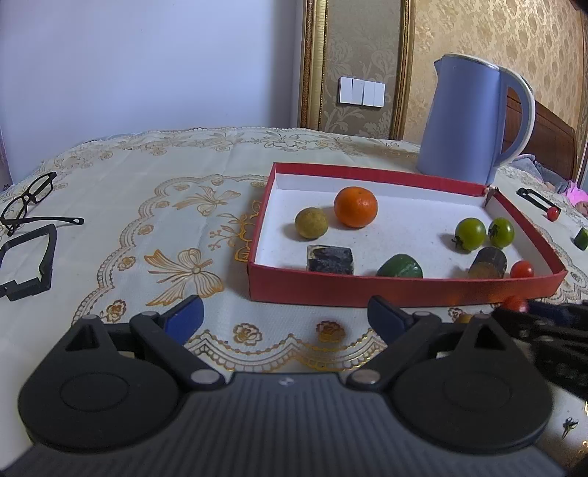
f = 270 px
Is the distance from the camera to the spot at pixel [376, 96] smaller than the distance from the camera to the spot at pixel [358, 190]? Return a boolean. false
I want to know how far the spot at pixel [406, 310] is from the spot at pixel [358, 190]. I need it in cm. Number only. 12.2
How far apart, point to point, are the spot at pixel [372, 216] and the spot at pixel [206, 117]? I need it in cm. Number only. 76.5
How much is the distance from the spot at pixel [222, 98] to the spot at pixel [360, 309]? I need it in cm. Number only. 83.9
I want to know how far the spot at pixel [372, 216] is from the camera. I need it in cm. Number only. 25.0
